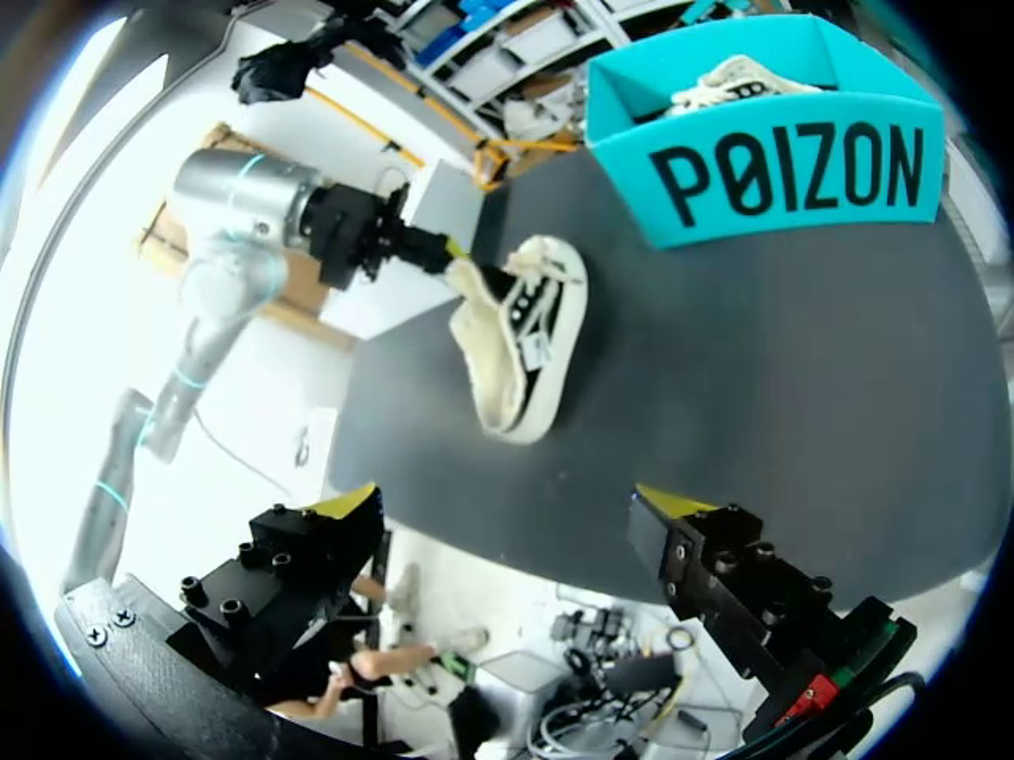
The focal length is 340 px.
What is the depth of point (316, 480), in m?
1.12
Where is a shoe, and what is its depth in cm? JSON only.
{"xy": [515, 328], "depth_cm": 32.1}
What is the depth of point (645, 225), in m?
0.31
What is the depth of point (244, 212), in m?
0.23
